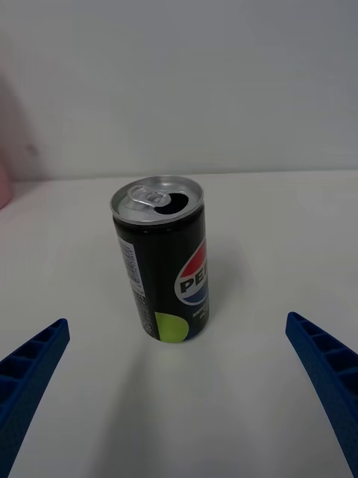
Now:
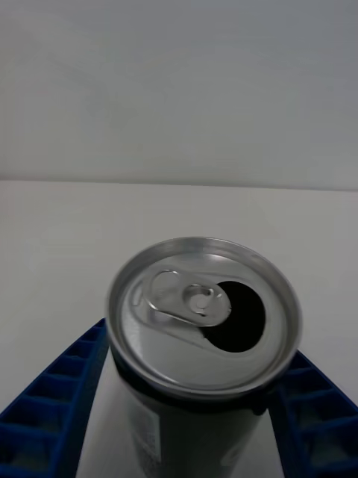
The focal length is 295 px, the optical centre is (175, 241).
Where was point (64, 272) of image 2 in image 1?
[99, 237]
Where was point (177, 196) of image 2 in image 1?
hidden
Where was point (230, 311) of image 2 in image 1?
[170, 201]
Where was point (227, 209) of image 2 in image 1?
[221, 188]
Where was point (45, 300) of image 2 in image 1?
[87, 253]
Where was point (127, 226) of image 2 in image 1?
hidden
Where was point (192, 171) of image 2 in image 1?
[194, 162]
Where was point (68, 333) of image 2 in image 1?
[103, 269]
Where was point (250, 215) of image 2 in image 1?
[240, 190]
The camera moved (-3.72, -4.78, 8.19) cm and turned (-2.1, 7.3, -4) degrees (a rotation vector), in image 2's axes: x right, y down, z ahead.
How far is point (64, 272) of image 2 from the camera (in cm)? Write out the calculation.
Same point in image 1: (99, 237)
Lens distortion: small
With the camera's turn undone = (99, 237) rotated by (2.1, -7.3, 4) degrees = (58, 219)
Disparity in y = 219 - 272 = -53 px
Pixels from centre = 219 - 241 = -22 px
Depth = (focal length · move down - pixels from centre · move ahead) / disparity = (295 · (-4.78) - (-22) · 8.19) / (-53) = (-1410.1 - (-180.18)) / (-53) = -1229.92 / (-53) = 23.2 cm
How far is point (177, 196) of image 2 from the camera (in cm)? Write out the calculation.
Same point in image 1: hidden, so can't triangulate
Depth ≈ 32.1 cm
